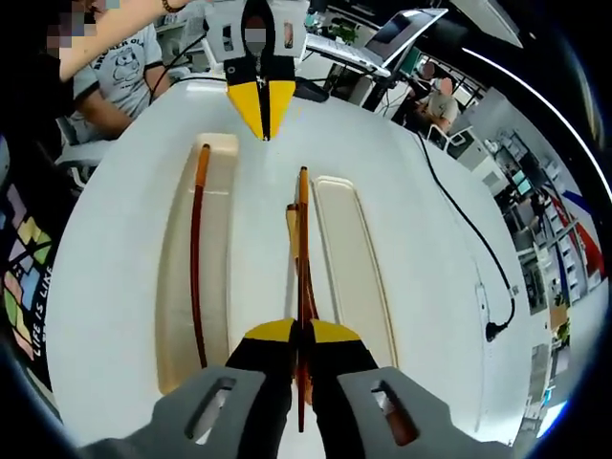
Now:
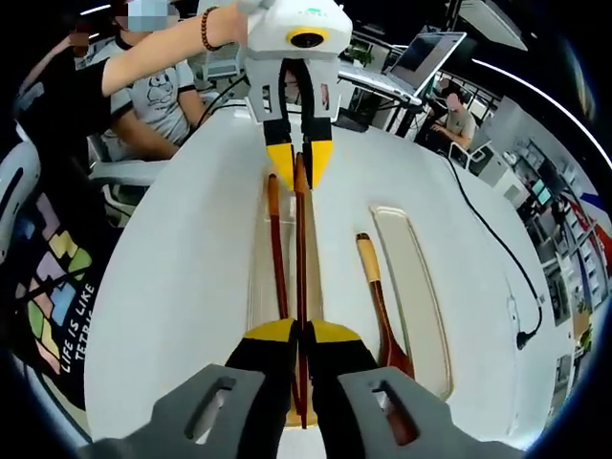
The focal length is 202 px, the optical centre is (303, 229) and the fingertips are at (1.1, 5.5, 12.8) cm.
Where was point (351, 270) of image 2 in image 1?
[278, 247]
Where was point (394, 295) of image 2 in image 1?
[326, 273]
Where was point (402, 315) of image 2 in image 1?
[334, 295]
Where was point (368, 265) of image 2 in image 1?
[294, 239]
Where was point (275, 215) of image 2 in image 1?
[200, 186]
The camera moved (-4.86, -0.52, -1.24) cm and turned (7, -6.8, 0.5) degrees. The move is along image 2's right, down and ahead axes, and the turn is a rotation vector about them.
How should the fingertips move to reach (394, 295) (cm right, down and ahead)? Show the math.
In image 1: (326, 273)
Lens distortion: too large to triangulate
Depth by eye ≈ 17.6 cm
Right of the camera ≈ 8.9 cm
Down from the camera ≈ 6.5 cm
Offset = (right, down, depth) − fingertips = (8.9, 6.5, 17.6) − (1.1, 5.5, 12.8) = (7.8, 1.0, 4.8) cm
Is that point where the fingertips would close? no
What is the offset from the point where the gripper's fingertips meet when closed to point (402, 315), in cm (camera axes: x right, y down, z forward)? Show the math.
In image 1: (334, 295)
Lens distortion: too large to triangulate
Depth by eye ≈ 16.4 cm
Right of the camera ≈ 9.4 cm
Down from the camera ≈ 8.2 cm
Offset = (right, down, depth) − fingertips = (9.4, 8.2, 16.4) − (1.1, 5.5, 12.8) = (8.3, 2.7, 3.6) cm
Is that point where the fingertips would close? no
